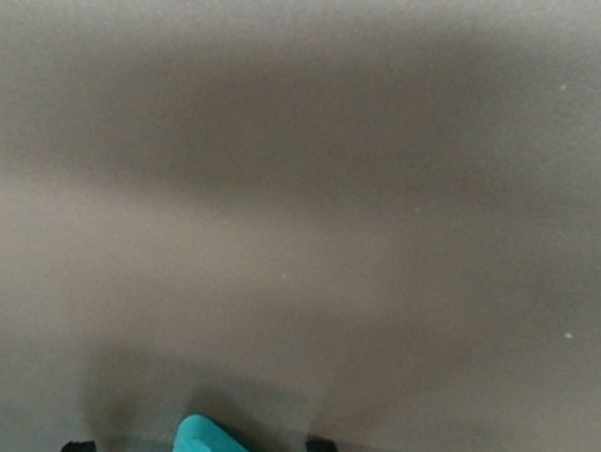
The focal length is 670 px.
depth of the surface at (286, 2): 11.8 cm
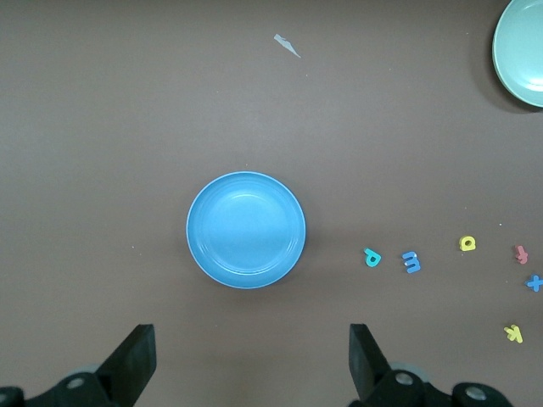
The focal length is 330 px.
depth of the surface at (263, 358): 59.4 cm
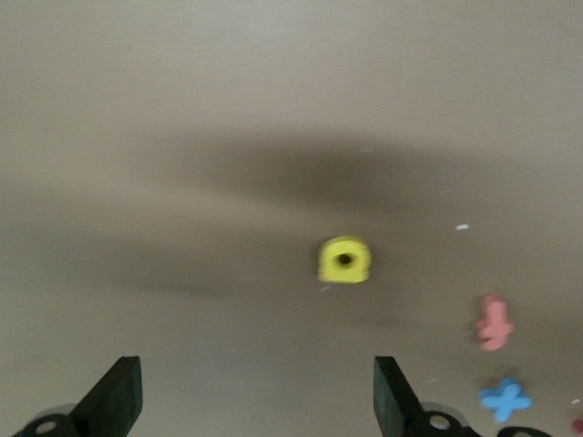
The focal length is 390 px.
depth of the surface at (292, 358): 24.8 cm
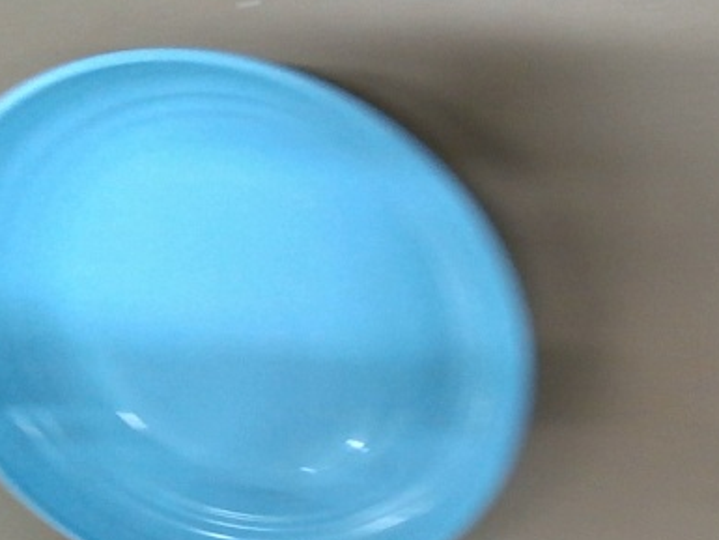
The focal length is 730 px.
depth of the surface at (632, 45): 20.2 cm
